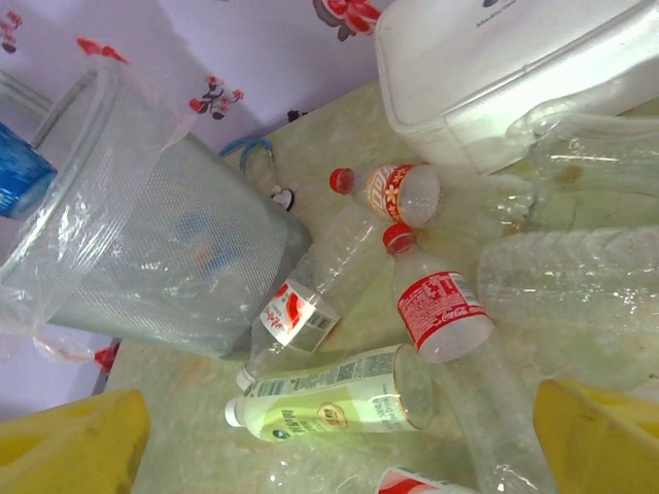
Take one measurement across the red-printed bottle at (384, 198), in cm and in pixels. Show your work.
True size ≈ 5.2 cm
Opposite edges: (384, 166), (384, 217)
Apparent size = 217 − 166 = 51 px
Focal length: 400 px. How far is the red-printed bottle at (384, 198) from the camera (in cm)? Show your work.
Distance = focal length × true size / apparent size = 400 × 5.2 / 51 = 40.8 cm
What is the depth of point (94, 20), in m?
0.603
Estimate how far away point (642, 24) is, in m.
0.275
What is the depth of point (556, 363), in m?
0.290
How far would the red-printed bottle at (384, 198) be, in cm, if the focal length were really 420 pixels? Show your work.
Distance = focal length × true size / apparent size = 420 × 5.2 / 51 = 42.8 cm
